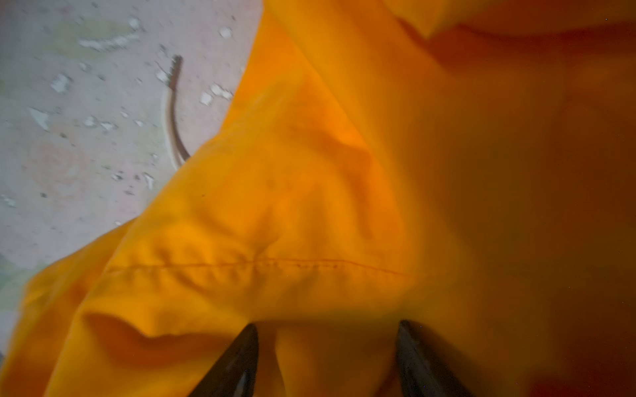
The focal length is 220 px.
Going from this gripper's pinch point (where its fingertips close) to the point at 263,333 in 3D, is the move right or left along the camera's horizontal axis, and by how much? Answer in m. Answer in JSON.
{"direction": "left", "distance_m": 0.024}

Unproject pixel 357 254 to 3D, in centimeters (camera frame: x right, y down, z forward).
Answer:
(1.5, 1.9, 9.2)

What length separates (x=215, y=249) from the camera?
9.5cm

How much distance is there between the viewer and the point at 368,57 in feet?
0.273

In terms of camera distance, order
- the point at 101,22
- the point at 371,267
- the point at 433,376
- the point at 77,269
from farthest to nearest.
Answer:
1. the point at 101,22
2. the point at 77,269
3. the point at 371,267
4. the point at 433,376

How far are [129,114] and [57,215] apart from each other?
81 mm

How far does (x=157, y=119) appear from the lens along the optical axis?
6.01 inches

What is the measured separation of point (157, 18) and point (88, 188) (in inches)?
4.64

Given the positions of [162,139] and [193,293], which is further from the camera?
[162,139]

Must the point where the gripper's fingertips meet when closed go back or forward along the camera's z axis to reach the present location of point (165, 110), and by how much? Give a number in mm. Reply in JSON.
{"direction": "forward", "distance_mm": 58}

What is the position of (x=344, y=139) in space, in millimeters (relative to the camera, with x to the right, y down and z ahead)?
(10, -27, 99)

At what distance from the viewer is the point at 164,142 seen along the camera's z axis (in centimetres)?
15.3

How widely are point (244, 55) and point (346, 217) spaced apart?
0.131 meters

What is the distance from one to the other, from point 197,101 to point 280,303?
0.138 m

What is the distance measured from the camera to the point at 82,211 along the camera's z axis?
15.4 cm

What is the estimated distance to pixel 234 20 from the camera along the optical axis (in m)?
0.151

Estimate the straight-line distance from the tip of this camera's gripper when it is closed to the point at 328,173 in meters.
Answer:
0.063

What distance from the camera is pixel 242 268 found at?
0.094 meters

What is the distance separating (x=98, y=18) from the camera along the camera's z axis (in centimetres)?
15.0

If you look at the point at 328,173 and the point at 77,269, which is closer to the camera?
the point at 328,173

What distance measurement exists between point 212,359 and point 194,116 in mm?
137

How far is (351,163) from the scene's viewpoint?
96 millimetres

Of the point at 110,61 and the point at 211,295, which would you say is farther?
the point at 110,61

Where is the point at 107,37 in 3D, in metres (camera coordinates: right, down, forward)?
(-0.144, -0.105, 0.151)

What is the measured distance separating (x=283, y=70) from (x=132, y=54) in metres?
0.113

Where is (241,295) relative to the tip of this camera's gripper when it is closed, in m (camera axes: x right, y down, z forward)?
(-0.033, -0.015, 0.000)

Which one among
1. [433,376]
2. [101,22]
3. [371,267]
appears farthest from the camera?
[101,22]
